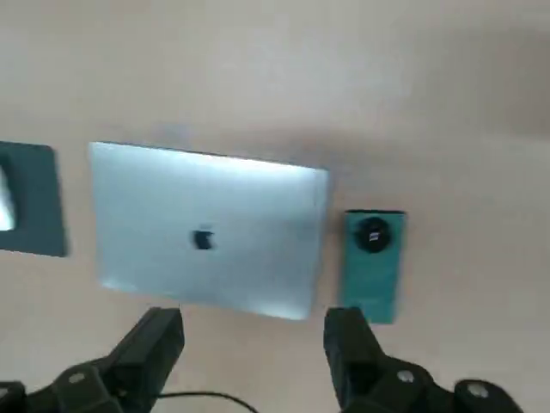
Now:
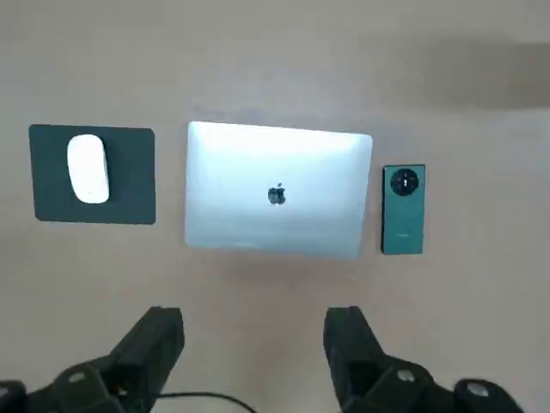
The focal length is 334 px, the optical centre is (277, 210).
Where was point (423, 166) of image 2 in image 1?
[402, 214]
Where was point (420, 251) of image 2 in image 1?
[391, 320]
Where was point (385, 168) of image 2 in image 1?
[347, 214]
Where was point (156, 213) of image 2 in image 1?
[67, 246]
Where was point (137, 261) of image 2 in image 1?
[53, 296]
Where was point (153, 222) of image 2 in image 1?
[64, 255]
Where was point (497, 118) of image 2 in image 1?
[525, 151]
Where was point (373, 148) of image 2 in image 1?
[330, 186]
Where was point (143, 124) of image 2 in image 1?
[41, 140]
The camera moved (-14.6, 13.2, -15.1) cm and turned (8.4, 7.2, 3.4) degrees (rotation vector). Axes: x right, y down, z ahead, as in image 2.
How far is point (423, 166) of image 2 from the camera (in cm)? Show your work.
Same point in image 1: (402, 214)
Lens distortion: small
Without the rotation = (402, 214) rotated by (-8.4, -7.2, -3.4) degrees = (359, 256)
Parallax in y = 256 - 166 = 90 px
Pixels from centre = 256 - 210 = 46 px
Depth = (focal length · move down - pixels from centre · move ahead) / parallax = (334 · 13.2 - 46 · (-15.1)) / 90 = (4408.8 - (-694.6)) / 90 = 5103.4 / 90 = 56.7 cm
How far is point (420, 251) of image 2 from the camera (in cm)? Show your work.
Same point in image 1: (391, 320)
Lens distortion: small
Without the rotation = (391, 320) rotated by (-8.4, -7.2, -3.4) degrees = (359, 366)
Parallax in y = 366 - 251 = 115 px
Pixels from centre = 366 - 210 = 156 px
Depth = (focal length · move down - pixels from centre · move ahead) / parallax = (334 · 13.2 - 156 · (-15.1)) / 115 = (4408.8 - (-2355.6)) / 115 = 6764.4 / 115 = 58.8 cm
